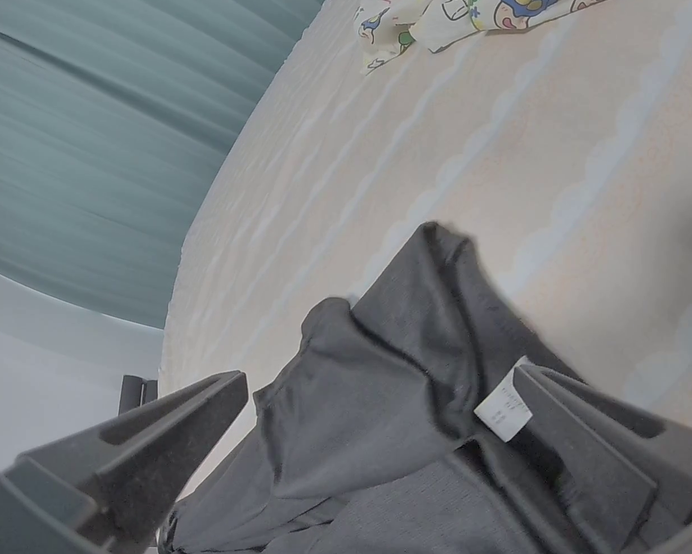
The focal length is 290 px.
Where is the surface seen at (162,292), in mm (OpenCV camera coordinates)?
(-1419, 155, 2092)

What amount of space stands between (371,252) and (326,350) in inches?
3.08

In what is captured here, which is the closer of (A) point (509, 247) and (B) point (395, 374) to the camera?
(A) point (509, 247)

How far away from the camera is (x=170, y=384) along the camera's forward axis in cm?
77.9

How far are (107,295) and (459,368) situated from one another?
2.625 meters

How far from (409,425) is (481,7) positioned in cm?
27.0

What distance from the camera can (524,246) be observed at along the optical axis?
128mm

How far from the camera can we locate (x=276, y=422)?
243 mm

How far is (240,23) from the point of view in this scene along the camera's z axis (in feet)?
3.276

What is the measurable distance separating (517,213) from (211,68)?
5.117 ft

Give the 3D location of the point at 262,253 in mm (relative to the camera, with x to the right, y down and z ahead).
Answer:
(-116, -31, 400)

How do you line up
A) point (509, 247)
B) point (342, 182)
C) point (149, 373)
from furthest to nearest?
point (149, 373) > point (342, 182) > point (509, 247)

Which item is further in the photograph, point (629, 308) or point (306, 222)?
point (306, 222)

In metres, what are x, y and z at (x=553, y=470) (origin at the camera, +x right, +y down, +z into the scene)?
(0.075, 0.077, 0.087)

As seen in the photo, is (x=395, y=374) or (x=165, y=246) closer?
(x=395, y=374)

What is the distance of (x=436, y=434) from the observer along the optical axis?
0.127 metres

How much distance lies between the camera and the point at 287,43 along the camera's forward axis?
3.665ft

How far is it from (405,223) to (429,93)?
119 mm

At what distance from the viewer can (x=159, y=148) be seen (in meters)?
1.332

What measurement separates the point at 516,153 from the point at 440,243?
2.70 inches

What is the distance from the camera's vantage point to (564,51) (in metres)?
0.115

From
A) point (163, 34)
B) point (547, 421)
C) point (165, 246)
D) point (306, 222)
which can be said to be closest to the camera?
point (547, 421)

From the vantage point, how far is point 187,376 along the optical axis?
59.0 centimetres
